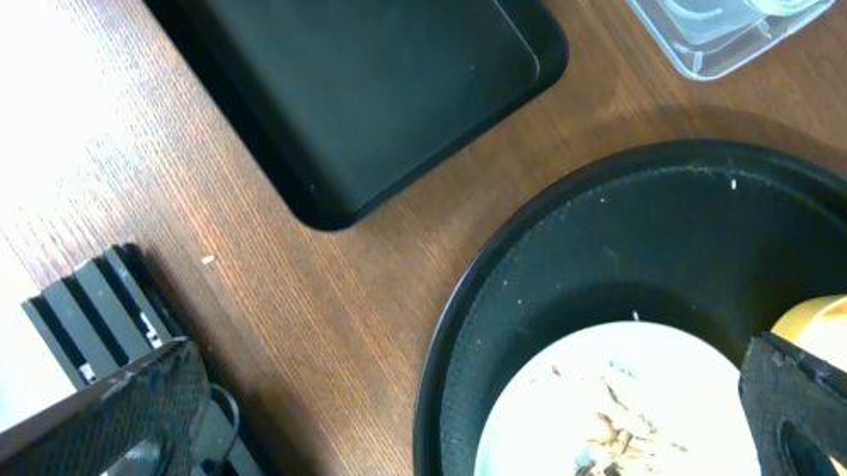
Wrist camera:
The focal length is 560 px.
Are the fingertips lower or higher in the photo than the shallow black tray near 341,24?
In the photo, the fingertips appear lower than the shallow black tray near 341,24.

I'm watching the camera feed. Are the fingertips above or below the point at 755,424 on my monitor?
The fingertips appear above the point at 755,424 in the image.

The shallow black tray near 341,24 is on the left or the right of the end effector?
From what I can see, left.

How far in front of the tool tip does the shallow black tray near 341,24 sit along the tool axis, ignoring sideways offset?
291 millimetres from the fingertips.

